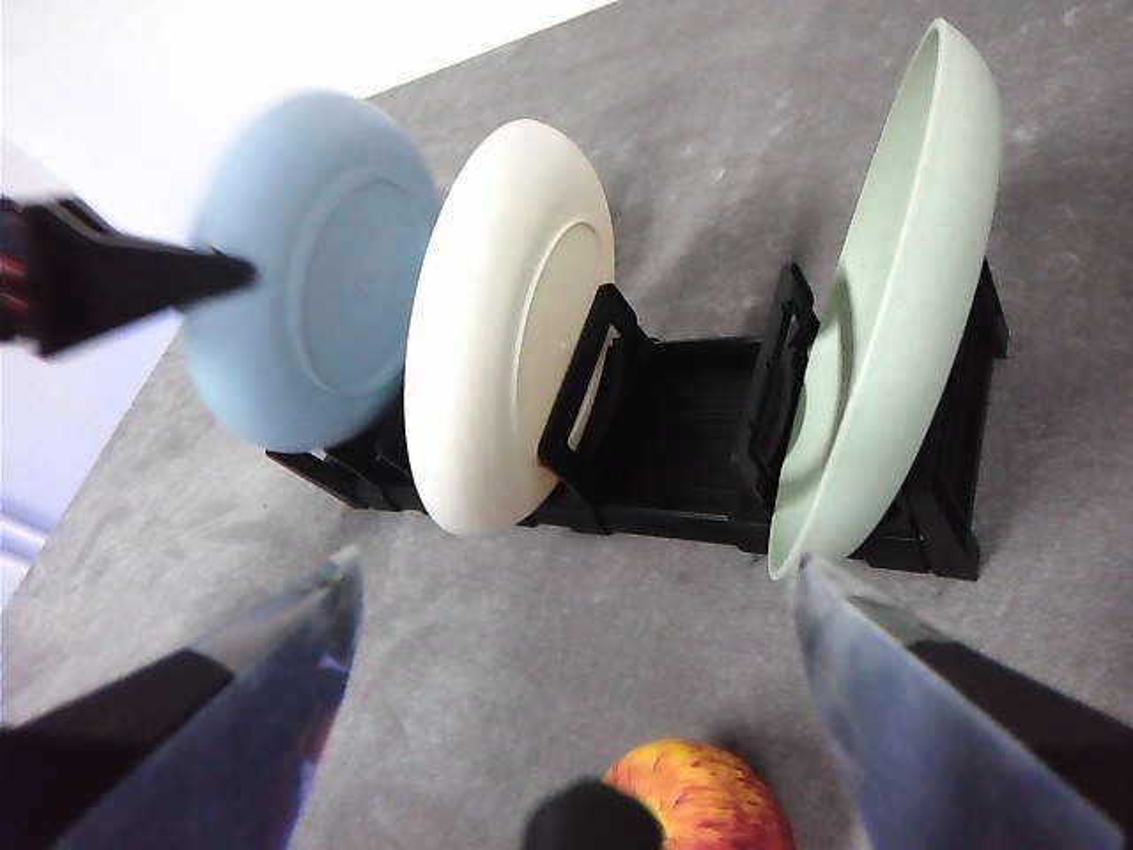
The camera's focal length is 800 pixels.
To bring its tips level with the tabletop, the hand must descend 226mm.
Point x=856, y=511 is 118mm above the tabletop.
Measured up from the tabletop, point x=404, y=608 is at 0mm.
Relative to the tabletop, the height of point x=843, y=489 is 131mm.
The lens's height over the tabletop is 330mm.
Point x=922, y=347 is 152mm above the tabletop.
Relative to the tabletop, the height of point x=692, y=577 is 0mm.
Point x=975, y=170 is 164mm above the tabletop.
